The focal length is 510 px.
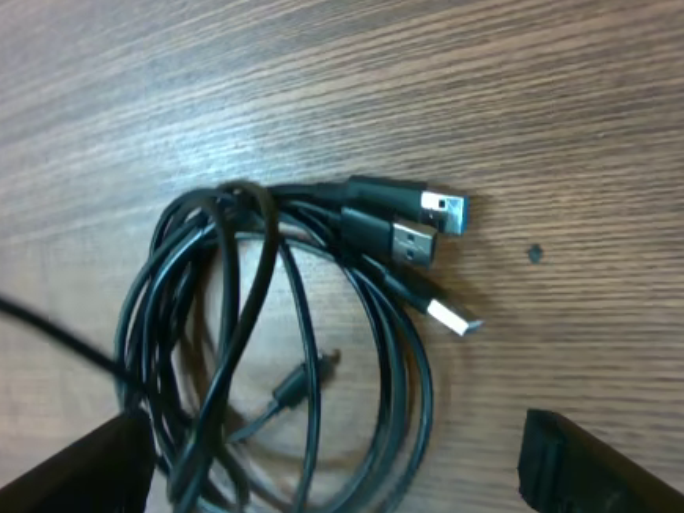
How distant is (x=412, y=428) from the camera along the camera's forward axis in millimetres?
165

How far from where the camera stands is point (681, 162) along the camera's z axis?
0.130 meters

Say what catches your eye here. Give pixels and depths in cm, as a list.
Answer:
- coil [288,343]: 18.2 cm

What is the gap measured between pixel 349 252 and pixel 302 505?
9.2 centimetres

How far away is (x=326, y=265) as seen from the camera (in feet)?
0.570

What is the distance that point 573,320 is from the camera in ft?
0.469

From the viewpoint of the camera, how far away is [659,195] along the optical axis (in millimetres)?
132

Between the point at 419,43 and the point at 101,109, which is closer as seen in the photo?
the point at 419,43

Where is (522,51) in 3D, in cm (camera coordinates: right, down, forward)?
(5.2, -5.9, 14.4)

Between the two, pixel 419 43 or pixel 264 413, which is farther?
pixel 264 413

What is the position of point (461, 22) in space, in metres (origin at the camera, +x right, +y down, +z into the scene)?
(0.036, -0.070, 0.151)

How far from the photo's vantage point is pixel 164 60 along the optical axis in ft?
0.652

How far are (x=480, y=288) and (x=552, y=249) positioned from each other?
2.4 centimetres

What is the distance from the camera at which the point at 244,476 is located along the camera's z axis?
0.194 metres

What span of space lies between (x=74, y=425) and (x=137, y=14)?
181 mm

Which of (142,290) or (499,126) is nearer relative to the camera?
(499,126)

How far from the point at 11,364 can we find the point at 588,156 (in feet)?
0.879

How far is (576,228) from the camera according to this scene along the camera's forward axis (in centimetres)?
14.1
